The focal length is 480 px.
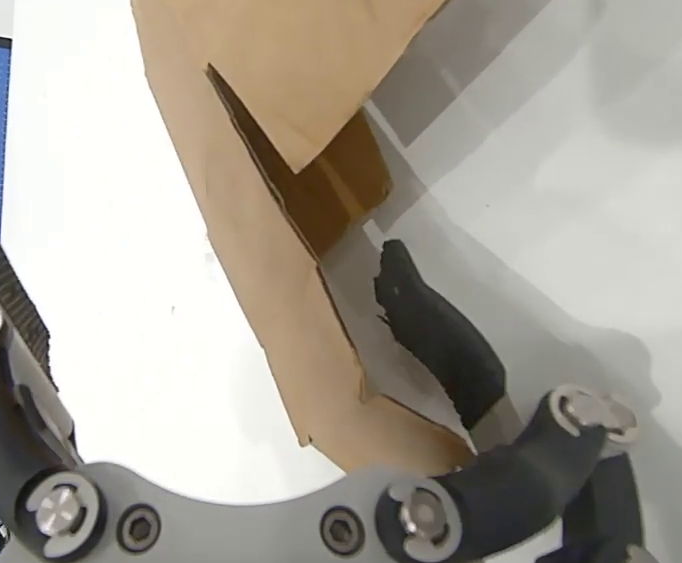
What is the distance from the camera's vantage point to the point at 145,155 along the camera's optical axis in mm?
210

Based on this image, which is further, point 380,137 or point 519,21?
point 380,137

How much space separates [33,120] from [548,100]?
39.3 centimetres

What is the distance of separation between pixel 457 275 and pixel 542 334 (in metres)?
0.020

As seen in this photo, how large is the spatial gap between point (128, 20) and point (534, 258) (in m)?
0.218

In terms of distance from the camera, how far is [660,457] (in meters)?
0.097

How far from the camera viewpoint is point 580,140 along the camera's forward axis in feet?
0.316

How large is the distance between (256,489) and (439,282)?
106 mm

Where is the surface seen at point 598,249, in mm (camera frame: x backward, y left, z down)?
(-98, -47, -6)

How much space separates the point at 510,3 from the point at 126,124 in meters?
0.191

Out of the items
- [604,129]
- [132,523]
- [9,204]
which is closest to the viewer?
[132,523]

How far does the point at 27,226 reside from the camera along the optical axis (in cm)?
36.9

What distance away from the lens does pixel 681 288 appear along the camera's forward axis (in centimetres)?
9.1

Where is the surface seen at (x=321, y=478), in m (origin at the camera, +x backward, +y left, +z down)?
(-0.155, 0.007, 0.058)

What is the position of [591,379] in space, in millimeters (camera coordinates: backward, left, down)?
(-103, -46, 18)

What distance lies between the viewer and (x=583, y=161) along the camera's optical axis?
9.7cm

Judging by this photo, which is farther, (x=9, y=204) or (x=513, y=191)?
(x=9, y=204)

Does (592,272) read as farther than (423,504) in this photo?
Yes

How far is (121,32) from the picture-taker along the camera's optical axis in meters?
0.218

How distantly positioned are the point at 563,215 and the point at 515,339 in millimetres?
27

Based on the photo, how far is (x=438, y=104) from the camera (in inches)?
4.43

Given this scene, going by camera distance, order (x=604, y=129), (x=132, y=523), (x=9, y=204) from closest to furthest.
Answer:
1. (x=132, y=523)
2. (x=604, y=129)
3. (x=9, y=204)

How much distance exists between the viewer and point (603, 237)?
9.7 cm
